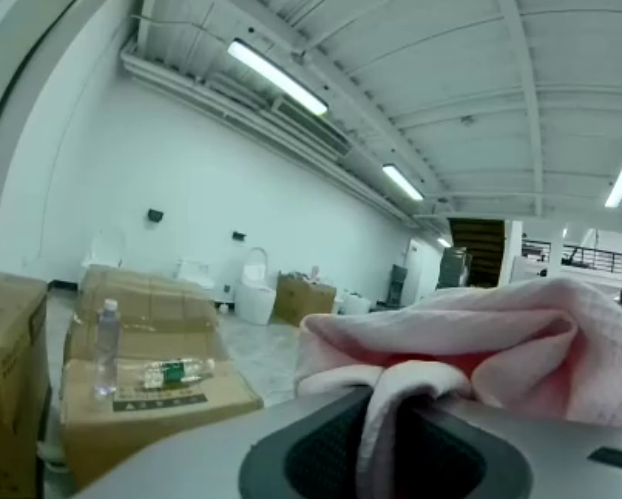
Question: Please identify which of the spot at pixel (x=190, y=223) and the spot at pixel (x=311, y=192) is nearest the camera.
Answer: The spot at pixel (x=190, y=223).

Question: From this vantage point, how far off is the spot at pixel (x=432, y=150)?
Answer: 2.79 m.

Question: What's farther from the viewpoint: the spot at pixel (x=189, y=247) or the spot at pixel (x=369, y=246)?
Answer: The spot at pixel (x=369, y=246).

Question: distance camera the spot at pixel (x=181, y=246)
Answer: 2.79 m.

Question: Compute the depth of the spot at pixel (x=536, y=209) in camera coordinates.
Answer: 2.62 m.

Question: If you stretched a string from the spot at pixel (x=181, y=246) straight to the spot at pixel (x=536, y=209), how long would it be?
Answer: 5.16 m.

